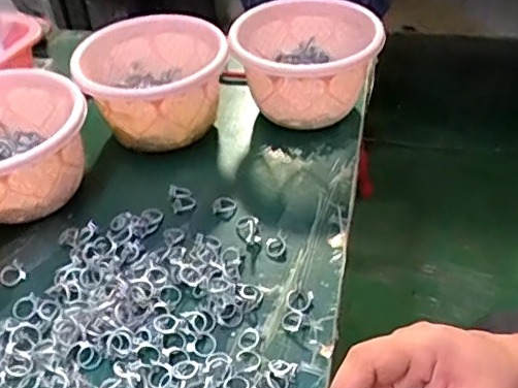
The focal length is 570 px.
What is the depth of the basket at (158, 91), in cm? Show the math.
Endpoints: (69, 60), (227, 60)
Actual size ≈ 15.7 cm
Size in the image = 227 − 69 = 158 px
Distance = focal length × actual size ÷ size in the image = 570 × 15.7 ÷ 158 = 56.6 cm
